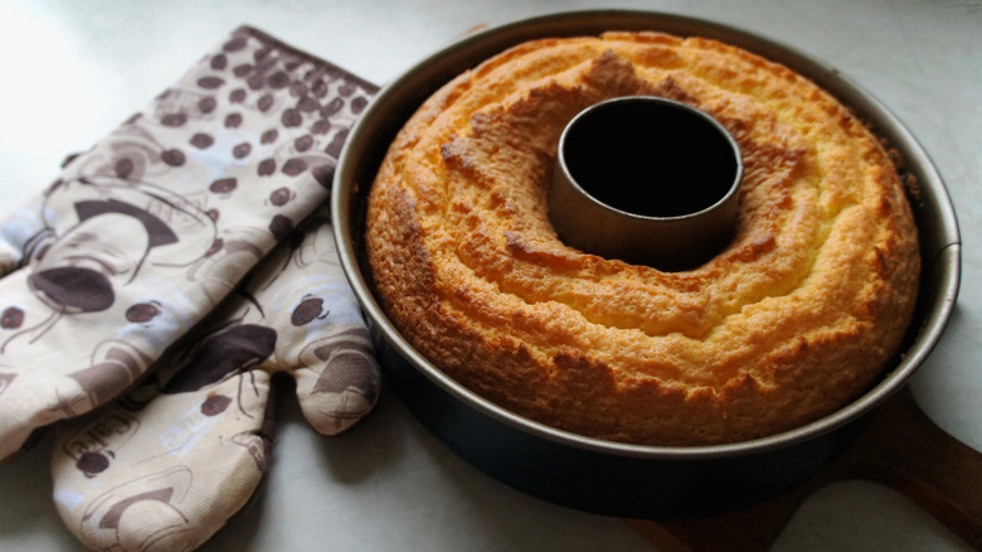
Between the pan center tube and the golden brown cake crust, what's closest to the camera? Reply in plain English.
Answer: Of the pan center tube and the golden brown cake crust, the shallower in depth is the golden brown cake crust.
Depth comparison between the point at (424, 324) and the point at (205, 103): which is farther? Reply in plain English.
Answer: Depth comparison of the point at (424, 324) and the point at (205, 103): the farther is the point at (205, 103).
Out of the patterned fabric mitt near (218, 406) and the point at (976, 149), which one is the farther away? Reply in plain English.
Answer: Between the patterned fabric mitt near (218, 406) and the point at (976, 149), the greater distance from the camera belongs to the point at (976, 149).
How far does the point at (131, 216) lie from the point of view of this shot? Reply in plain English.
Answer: From the lens, the point at (131, 216) is about 21.6 inches away.
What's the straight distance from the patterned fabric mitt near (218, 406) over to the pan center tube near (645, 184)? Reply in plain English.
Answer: The direct distance between the patterned fabric mitt near (218, 406) and the pan center tube near (645, 184) works out to 8.6 inches.
